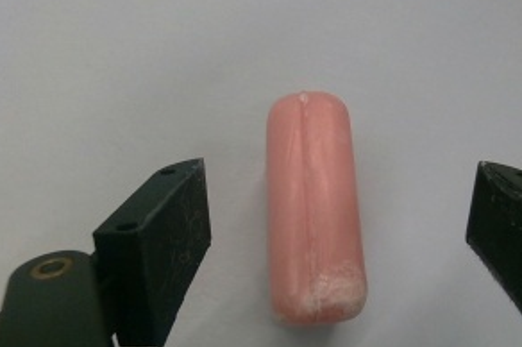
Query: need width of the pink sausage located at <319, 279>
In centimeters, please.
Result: About 2.8 centimeters.
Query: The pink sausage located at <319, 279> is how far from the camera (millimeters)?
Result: About 112 millimeters.
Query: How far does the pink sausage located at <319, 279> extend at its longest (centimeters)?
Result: About 7.6 centimeters.
